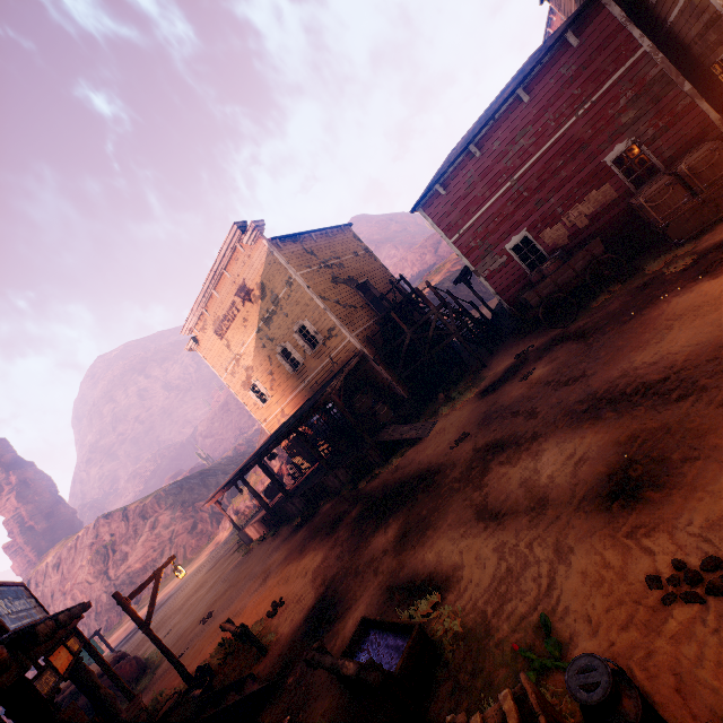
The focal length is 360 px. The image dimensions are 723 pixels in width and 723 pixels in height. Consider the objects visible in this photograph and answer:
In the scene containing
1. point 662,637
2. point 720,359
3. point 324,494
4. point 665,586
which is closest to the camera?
point 662,637

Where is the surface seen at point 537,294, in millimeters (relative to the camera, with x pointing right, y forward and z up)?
(5900, 12141, 2257)

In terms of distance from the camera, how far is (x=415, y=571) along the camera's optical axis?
6742mm

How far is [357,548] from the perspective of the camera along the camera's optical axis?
9.59 meters

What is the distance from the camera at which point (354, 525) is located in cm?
1125

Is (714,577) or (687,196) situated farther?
(687,196)

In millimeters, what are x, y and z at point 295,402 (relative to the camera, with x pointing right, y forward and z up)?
(-3853, 21078, -2404)

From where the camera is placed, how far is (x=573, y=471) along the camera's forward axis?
19.0ft

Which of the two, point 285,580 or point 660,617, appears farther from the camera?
point 285,580

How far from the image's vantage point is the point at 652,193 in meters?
10.3

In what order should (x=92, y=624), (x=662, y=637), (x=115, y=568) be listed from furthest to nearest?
(x=115, y=568)
(x=92, y=624)
(x=662, y=637)

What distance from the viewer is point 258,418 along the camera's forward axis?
23.4m

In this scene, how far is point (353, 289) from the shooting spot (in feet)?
65.0

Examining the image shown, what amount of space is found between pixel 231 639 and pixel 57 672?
22.2ft

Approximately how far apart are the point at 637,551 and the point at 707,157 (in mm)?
11195

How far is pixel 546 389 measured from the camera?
9172mm

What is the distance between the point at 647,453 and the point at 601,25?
13.3 meters

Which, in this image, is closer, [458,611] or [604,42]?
[458,611]

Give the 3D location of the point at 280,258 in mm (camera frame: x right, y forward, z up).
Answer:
(-3893, 17422, 4982)

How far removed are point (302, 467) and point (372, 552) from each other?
15.2 m

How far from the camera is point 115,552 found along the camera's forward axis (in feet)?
156

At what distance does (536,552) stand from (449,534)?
7.30 ft

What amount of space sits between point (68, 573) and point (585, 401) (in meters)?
70.4
